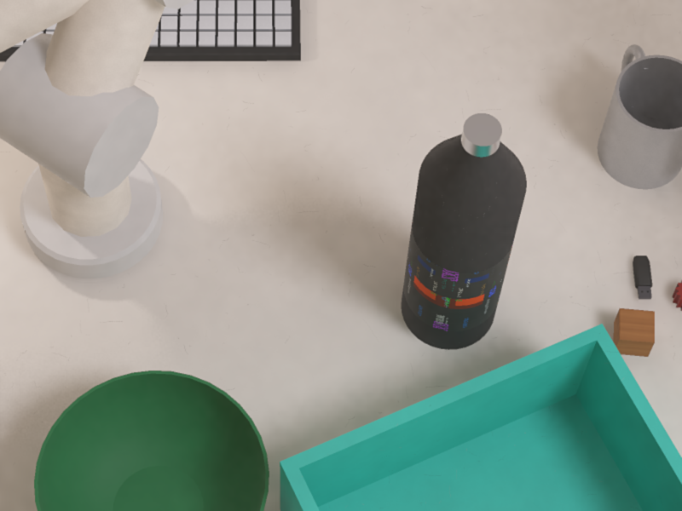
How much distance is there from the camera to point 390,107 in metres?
1.667

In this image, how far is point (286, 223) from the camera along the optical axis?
5.259 ft

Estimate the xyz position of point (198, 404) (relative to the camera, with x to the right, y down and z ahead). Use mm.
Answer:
(-124, 130, 1464)

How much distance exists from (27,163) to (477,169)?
51.8 centimetres

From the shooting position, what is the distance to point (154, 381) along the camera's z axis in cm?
145.0

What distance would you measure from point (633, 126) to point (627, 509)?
0.350 metres

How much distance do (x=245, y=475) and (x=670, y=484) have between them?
0.359m

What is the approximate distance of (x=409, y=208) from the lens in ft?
5.298

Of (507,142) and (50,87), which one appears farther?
(507,142)

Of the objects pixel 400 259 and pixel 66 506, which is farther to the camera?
pixel 400 259

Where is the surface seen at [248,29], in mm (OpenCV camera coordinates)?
(-93, -227, 1686)

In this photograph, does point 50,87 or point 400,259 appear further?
point 400,259

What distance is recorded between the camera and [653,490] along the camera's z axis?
1.433m

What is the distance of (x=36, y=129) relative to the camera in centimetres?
139.7

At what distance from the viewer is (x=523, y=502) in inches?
58.15

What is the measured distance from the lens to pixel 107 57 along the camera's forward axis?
137.4 cm

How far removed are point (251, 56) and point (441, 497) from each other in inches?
19.34
